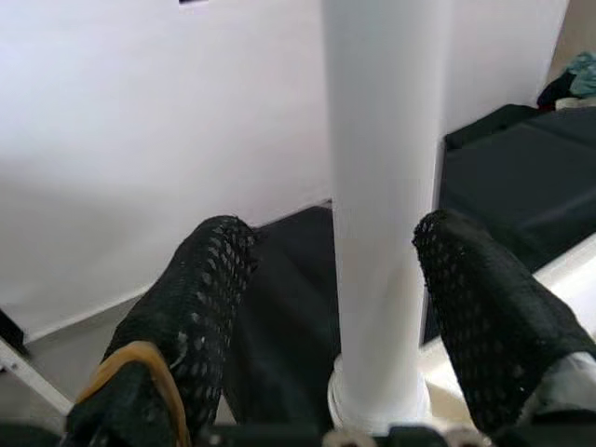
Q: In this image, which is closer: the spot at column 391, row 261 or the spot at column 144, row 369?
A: The spot at column 144, row 369
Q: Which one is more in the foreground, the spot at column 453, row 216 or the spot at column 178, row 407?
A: The spot at column 178, row 407
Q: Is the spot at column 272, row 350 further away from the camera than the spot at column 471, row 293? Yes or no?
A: Yes
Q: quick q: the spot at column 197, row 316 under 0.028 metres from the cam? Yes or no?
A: No
